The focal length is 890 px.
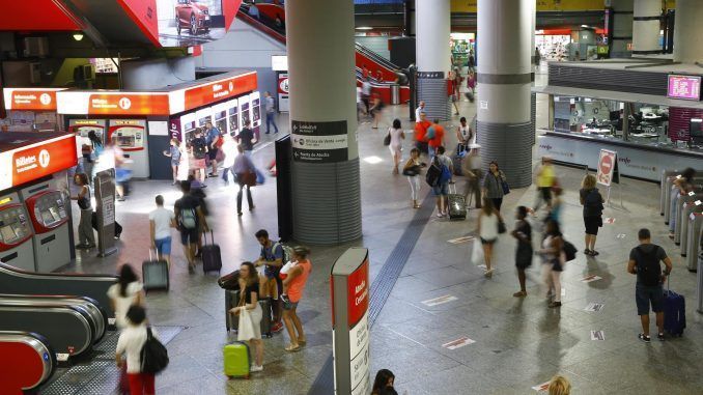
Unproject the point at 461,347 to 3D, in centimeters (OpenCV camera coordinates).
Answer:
(144, 196, 1156)

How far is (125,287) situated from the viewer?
10.8m

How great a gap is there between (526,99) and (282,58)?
15705mm

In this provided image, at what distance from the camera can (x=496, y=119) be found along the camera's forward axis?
21.3 m

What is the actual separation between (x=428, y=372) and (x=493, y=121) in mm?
11555

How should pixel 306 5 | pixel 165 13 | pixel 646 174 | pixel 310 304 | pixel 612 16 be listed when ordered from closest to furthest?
pixel 310 304 < pixel 306 5 < pixel 646 174 < pixel 165 13 < pixel 612 16

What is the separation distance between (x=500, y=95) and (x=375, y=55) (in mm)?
21805

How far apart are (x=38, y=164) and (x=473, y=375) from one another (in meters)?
8.46

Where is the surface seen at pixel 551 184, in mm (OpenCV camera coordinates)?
(3880, -262, 17281)

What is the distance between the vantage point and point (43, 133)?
16031 mm

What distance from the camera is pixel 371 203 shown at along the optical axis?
20.2 metres

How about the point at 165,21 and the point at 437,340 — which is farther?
the point at 165,21

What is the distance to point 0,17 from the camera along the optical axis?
949 inches

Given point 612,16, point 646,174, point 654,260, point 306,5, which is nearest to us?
point 654,260

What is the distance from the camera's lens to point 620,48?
145 ft

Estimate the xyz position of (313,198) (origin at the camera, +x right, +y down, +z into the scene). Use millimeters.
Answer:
(-712, 20, 16734)

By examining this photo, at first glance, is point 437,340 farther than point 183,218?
No

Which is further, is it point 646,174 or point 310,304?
point 646,174

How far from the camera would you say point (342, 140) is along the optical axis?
16.5m

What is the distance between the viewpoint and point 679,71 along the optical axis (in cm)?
2055

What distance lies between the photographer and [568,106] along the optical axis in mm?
23500

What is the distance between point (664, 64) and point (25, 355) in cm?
1864

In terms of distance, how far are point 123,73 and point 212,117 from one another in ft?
10.2
